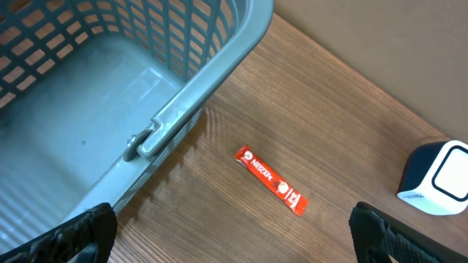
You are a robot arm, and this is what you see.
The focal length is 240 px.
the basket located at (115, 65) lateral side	Left.
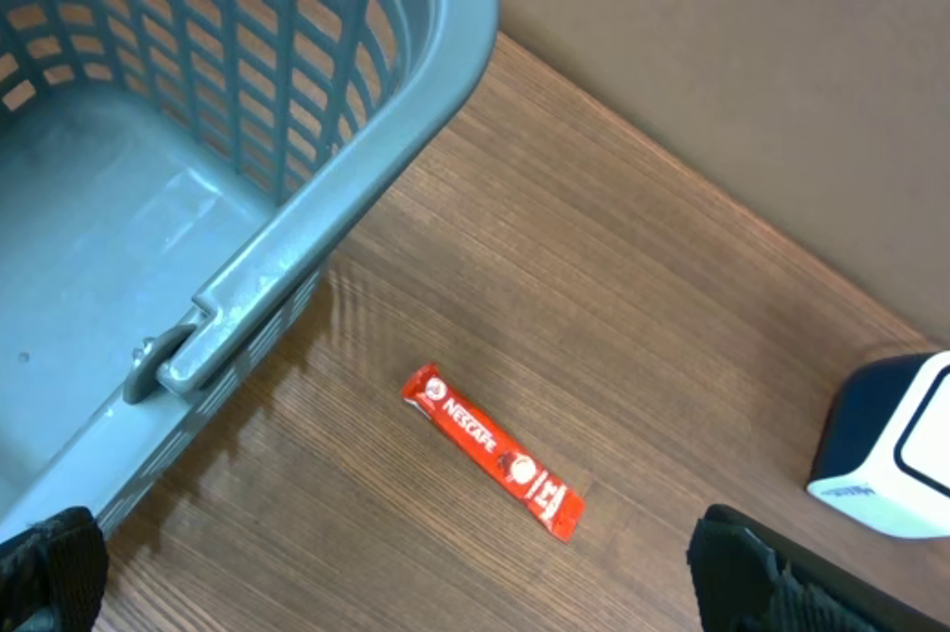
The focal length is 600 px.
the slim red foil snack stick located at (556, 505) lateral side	Right.
